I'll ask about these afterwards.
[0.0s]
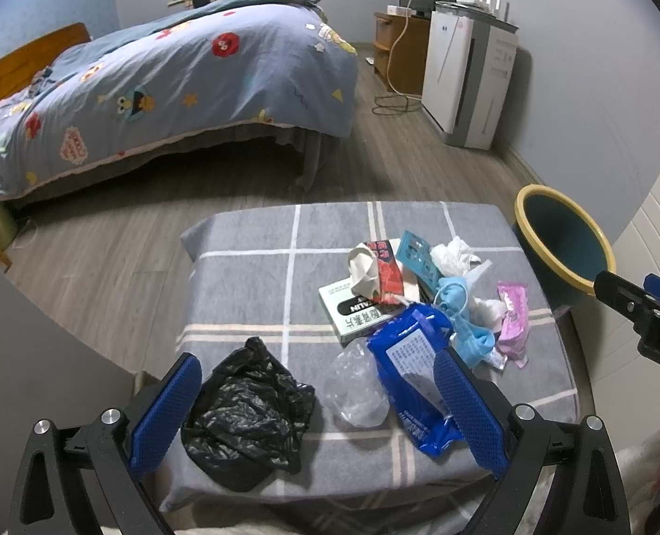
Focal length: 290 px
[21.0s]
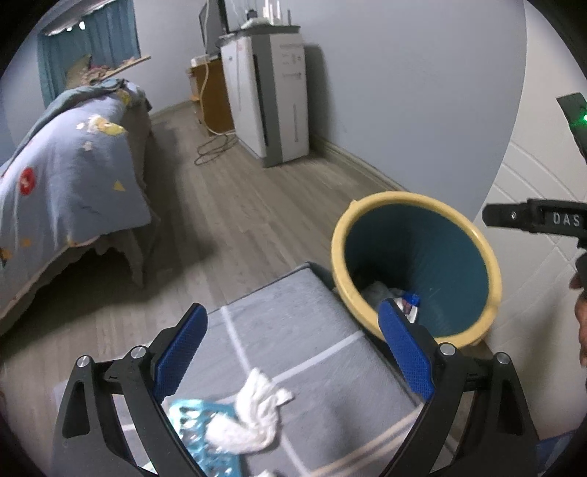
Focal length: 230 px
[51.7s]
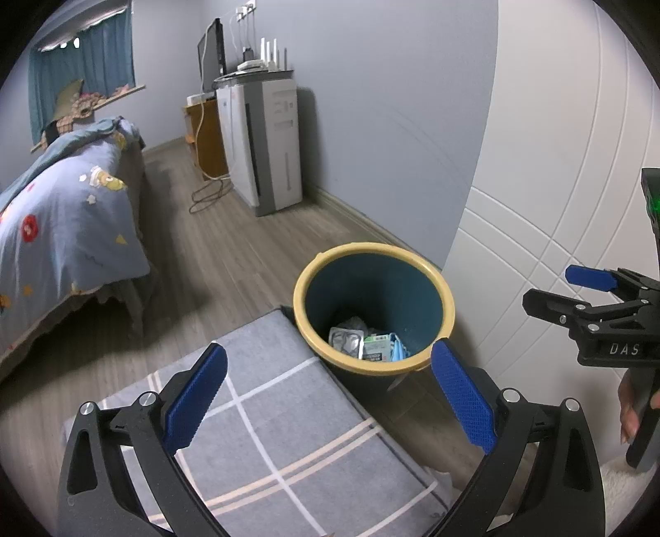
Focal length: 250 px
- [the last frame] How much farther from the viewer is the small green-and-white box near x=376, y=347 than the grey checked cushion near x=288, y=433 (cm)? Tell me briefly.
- The small green-and-white box near x=376, y=347 sits 21.9 cm further back.
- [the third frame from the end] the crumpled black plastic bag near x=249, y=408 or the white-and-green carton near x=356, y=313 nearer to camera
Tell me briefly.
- Closer: the crumpled black plastic bag
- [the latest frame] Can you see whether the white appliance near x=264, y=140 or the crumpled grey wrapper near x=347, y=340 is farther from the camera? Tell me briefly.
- That would be the white appliance.
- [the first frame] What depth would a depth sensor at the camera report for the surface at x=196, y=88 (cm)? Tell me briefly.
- The surface at x=196, y=88 sits about 62.0 cm away.
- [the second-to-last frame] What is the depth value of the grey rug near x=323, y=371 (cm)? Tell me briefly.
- 20.8 cm from the camera.
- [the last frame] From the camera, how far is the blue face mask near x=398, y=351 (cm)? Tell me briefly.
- 48.3 cm.
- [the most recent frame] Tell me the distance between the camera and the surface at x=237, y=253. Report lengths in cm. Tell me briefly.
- Looks like 88.0 cm.
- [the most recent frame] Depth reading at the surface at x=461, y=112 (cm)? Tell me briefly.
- 43.6 cm from the camera.
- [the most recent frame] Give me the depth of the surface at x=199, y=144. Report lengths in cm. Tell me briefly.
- About 120.2 cm.
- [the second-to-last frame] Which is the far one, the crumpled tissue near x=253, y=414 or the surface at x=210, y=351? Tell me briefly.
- It would be the surface at x=210, y=351.
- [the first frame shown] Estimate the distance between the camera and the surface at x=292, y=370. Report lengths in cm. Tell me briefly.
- Somewhere near 30.5 cm.
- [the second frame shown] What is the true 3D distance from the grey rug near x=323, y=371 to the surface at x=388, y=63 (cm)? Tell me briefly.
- That's roughly 73.4 cm.
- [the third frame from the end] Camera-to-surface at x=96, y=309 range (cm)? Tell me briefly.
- 59.1 cm from the camera.
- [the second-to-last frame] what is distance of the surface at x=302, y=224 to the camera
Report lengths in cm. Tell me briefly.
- I'd say 68.6 cm.
